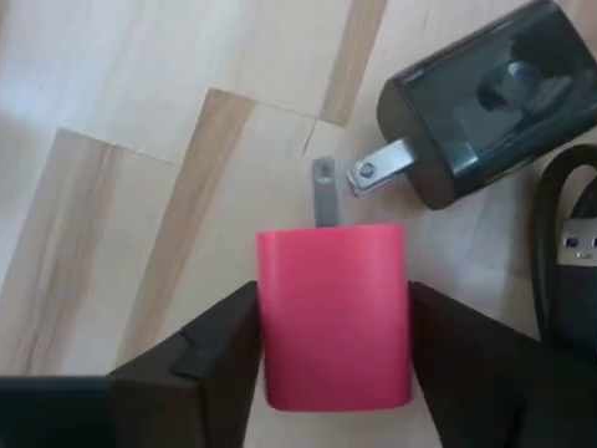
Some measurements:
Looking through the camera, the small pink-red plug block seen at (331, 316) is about 8.7 cm away.
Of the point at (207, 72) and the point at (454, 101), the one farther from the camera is the point at (207, 72).
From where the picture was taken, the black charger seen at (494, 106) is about 8.4 cm away.
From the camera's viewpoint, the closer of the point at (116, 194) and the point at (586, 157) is the point at (586, 157).
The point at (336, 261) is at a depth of 8.7 cm.
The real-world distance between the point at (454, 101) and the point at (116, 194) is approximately 10.0 cm.
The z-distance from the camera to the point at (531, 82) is 8.4 cm.
